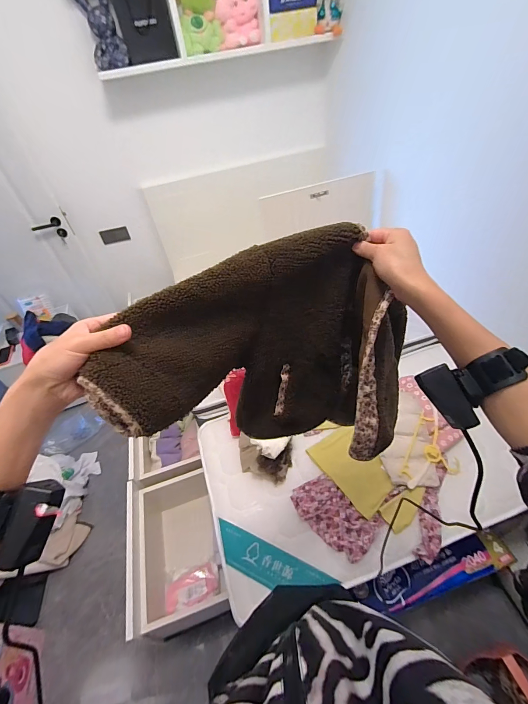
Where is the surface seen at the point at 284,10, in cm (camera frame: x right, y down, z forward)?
(9.0, -151.4, 137.6)

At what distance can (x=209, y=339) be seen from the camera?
14.26 inches

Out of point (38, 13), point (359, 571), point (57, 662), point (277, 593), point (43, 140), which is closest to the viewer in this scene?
point (277, 593)

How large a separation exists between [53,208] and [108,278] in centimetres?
46.3

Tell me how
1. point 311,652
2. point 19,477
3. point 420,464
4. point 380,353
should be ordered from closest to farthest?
point 311,652
point 19,477
point 380,353
point 420,464

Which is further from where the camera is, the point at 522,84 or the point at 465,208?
the point at 465,208

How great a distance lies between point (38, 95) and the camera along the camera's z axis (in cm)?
139.3

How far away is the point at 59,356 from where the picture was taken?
11.73 inches

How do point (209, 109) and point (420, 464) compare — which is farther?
point (209, 109)

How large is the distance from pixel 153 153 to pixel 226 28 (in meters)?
0.656

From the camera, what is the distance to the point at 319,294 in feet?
1.354

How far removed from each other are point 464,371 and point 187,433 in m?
1.341

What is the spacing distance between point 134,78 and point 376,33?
44.50 inches

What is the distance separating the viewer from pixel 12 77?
4.354ft

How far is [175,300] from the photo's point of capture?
337mm

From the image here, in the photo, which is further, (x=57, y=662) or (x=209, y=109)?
(x=209, y=109)

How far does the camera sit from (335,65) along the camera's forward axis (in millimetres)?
1546

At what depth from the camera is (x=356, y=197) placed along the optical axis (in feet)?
4.666

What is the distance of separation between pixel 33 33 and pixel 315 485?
6.881ft

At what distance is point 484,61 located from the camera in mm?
1276

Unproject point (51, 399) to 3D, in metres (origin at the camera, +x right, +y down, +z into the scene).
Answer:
(-0.208, 0.047, 0.302)

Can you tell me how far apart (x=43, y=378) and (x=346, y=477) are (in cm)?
92.3

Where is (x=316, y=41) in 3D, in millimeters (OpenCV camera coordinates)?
(250, -1484, 1482)
